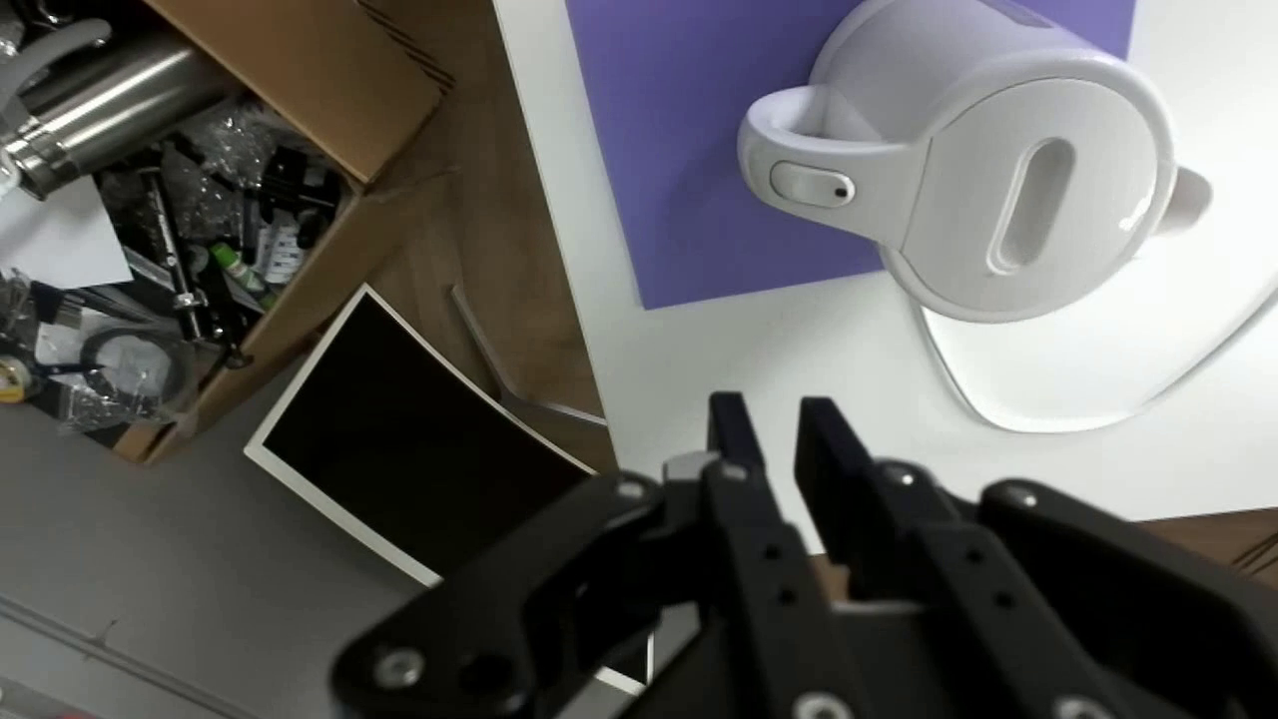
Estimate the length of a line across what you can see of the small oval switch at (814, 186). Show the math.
Physical span ~ 3.8 cm
Opposite edges: (770, 178), (854, 194)
Apparent span = sqrt((854 - 770)**2 + (194 - 178)**2) = 86 px
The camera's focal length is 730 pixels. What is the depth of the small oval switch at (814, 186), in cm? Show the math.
Distance from the camera = focal length * physical span / apparent span = 730 * 3.8 / 86 = 32.3 cm
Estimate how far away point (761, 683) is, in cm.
7.3
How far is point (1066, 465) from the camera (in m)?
0.632
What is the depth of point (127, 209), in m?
0.848
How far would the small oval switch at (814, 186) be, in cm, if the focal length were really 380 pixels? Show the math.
Distance from the camera = focal length * physical span / apparent span = 380 * 3.8 / 86 = 16.8 cm
